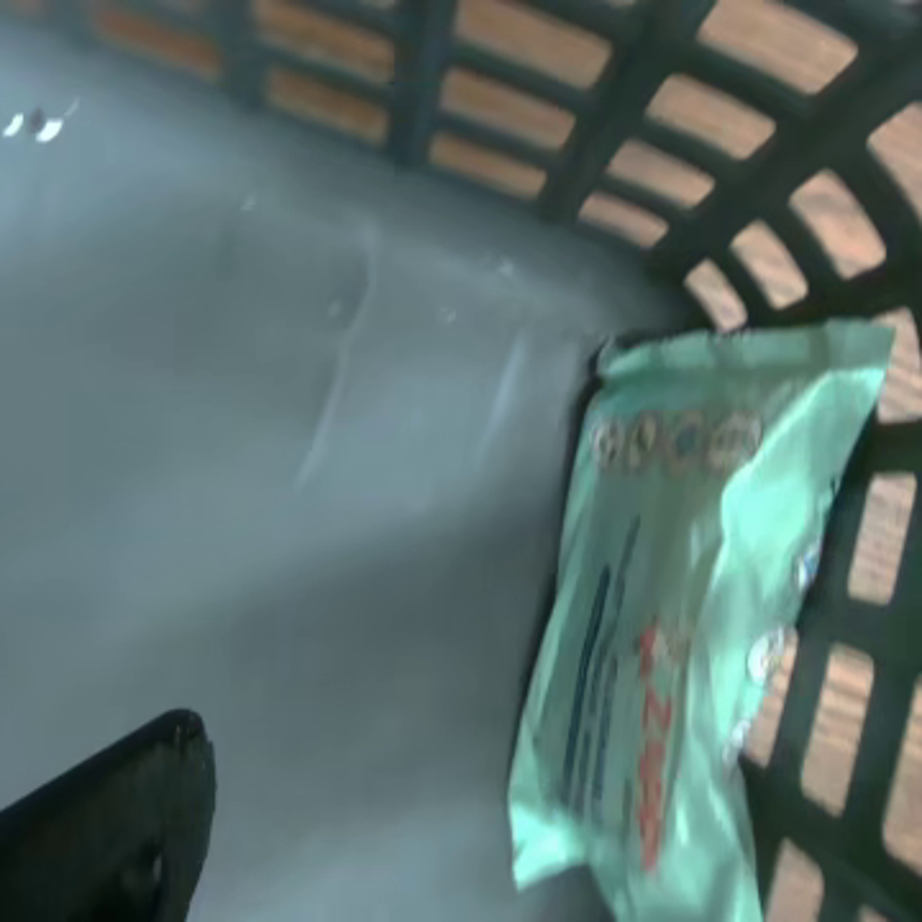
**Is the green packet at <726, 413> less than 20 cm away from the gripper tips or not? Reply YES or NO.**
YES.

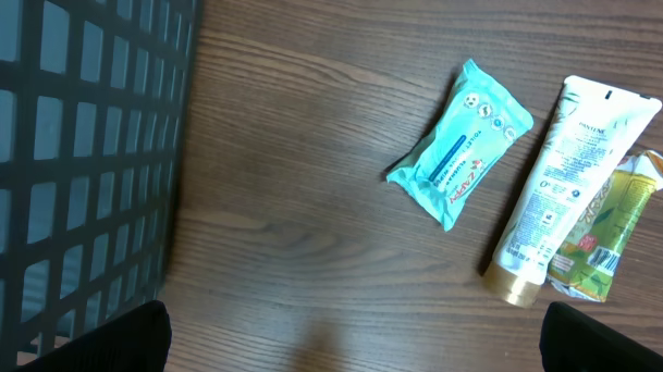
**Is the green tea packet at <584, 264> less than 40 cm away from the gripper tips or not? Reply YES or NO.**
YES.

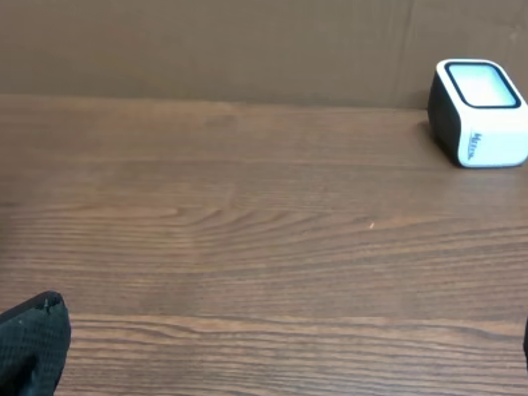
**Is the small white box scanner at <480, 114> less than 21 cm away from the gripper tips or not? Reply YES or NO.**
NO.

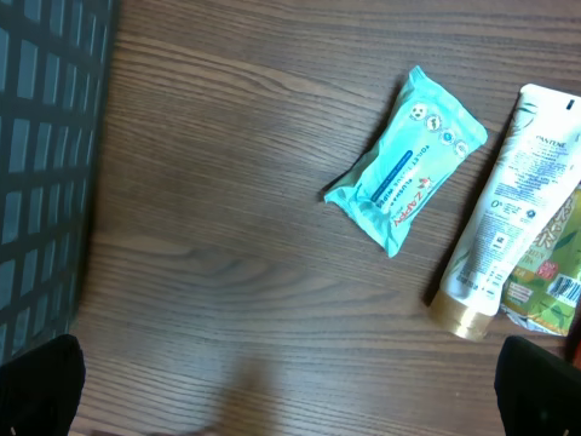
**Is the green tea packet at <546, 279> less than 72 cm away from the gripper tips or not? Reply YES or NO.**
YES.

